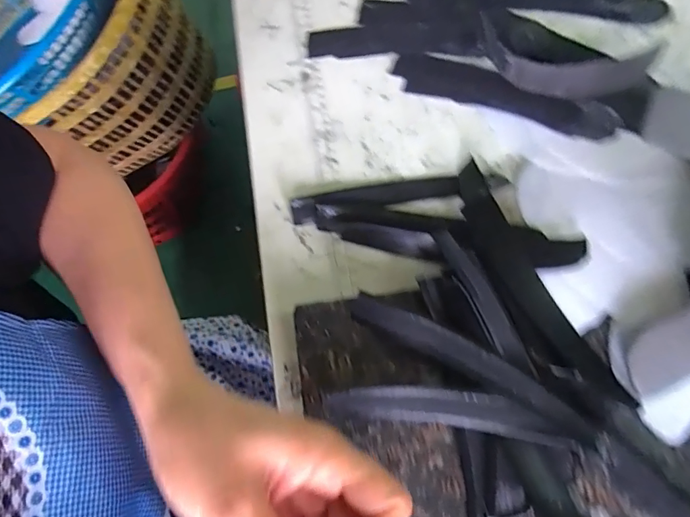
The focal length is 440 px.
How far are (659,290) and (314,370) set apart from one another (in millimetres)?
225

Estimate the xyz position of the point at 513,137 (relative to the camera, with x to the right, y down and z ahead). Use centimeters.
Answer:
(13.4, -9.8, 37.3)

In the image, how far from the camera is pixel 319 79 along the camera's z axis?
0.41 m

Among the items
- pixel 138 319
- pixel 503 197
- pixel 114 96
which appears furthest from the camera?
pixel 114 96

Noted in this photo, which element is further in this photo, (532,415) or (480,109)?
(480,109)

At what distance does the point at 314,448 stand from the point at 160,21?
2.775ft

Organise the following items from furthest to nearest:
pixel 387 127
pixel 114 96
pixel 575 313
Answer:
1. pixel 114 96
2. pixel 387 127
3. pixel 575 313

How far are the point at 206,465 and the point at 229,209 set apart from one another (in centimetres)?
99.6

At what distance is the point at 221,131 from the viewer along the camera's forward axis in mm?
1278

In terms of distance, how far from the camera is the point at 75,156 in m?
0.28

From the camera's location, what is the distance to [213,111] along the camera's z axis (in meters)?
1.29

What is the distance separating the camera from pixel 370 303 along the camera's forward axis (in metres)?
0.30

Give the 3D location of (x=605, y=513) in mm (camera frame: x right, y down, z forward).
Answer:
(143, 141, 266)

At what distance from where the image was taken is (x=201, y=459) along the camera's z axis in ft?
0.61

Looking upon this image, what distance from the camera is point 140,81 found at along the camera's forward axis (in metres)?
0.77

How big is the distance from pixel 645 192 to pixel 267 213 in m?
0.28

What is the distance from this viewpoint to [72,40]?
2.228 feet

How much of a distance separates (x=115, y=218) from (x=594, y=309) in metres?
0.31

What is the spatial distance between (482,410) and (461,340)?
0.04m

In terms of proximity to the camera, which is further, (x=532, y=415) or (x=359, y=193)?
(x=359, y=193)

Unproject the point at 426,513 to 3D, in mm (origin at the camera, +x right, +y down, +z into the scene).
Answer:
(45, 147, 266)

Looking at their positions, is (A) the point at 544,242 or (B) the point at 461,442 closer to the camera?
(B) the point at 461,442

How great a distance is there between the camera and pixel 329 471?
19.6 cm
